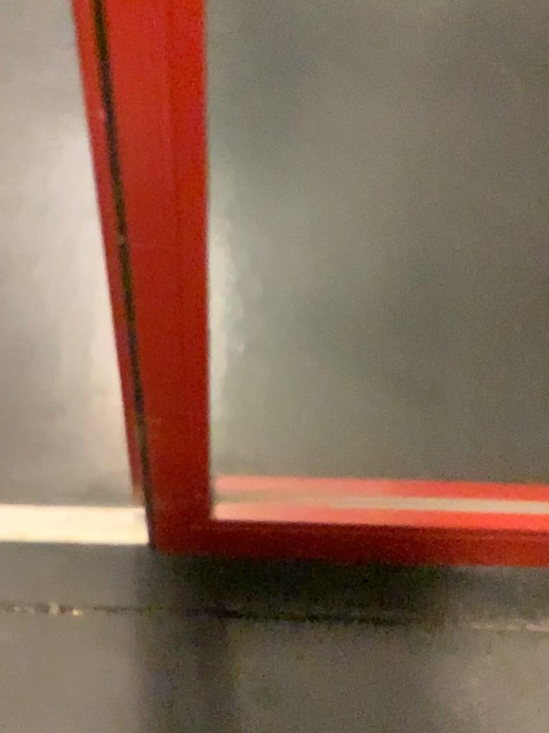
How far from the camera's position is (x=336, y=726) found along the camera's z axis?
48.5 inches

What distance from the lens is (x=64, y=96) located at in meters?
1.74

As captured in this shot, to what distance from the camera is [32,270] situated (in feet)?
5.09

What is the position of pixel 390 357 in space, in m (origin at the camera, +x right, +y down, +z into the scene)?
(0.15, -0.01, 1.50)

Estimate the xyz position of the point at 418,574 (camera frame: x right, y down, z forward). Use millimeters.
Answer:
(158, 230, 1320)

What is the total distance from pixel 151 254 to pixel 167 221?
1.6 inches

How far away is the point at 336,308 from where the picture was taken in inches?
60.9

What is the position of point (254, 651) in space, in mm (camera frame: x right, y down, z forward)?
(-22, 305, 1274)

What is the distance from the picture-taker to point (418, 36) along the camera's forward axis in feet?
6.14

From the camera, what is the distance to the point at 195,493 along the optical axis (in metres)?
1.18

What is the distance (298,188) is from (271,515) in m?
0.58

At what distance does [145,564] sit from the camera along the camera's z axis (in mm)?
1327

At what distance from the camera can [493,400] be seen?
1.47 meters

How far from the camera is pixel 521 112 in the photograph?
1.78 m
